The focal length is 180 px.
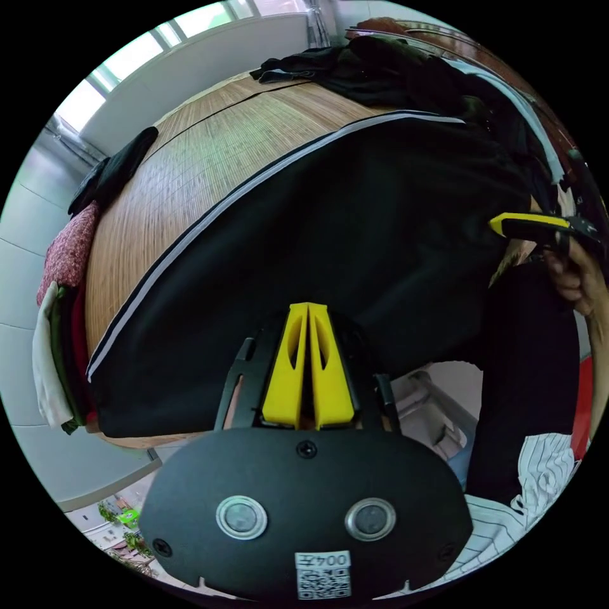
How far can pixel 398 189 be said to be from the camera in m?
0.23

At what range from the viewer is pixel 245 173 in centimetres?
31.7

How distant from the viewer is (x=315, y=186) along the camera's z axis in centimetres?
24.0

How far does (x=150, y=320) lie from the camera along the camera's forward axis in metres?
0.25

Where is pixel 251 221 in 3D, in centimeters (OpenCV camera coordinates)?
(-8.4, -13.5, 23.9)

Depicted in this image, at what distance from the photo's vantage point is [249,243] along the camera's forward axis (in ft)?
0.79

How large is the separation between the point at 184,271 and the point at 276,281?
159mm

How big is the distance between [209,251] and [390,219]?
0.28 metres

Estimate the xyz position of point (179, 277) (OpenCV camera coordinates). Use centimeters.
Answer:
(-21.1, -5.6, 24.6)

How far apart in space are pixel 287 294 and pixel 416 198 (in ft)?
0.84

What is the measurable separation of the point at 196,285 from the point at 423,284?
0.32 m

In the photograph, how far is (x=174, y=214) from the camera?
0.33m

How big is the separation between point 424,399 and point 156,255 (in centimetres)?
119.0

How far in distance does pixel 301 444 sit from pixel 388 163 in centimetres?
38.8

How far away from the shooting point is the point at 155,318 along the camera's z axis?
0.25 metres

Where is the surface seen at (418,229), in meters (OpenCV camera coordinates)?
(0.160, -0.118, 0.214)

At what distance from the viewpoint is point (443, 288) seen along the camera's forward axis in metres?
0.19

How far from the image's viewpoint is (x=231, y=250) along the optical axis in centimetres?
24.1
